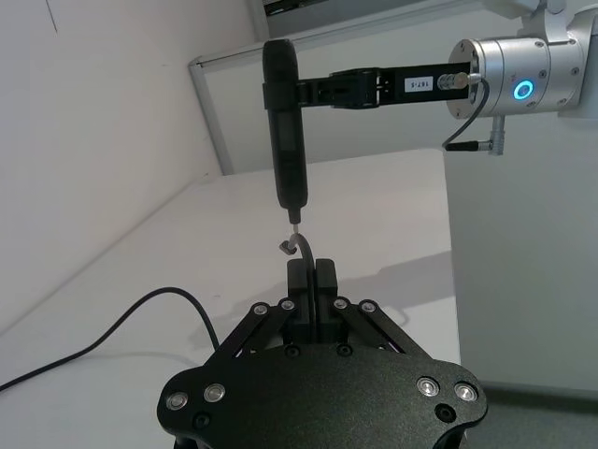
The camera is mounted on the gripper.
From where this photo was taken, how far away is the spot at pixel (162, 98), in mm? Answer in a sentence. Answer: From where the picture was taken, the spot at pixel (162, 98) is about 770 millimeters away.
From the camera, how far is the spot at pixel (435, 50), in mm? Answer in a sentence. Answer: From the lens, the spot at pixel (435, 50) is about 713 millimeters away.
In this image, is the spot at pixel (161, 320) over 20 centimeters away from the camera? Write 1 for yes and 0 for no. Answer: 1
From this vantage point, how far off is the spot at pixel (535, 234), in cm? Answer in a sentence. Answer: The distance between the lens and the spot at pixel (535, 234) is 81.7 centimeters.
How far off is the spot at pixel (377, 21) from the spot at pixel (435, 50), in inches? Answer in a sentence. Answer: The segment joining the spot at pixel (435, 50) and the spot at pixel (377, 21) has a length of 5.0 inches.
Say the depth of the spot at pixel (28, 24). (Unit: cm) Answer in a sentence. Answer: The camera is separated from the spot at pixel (28, 24) by 48.8 centimeters.
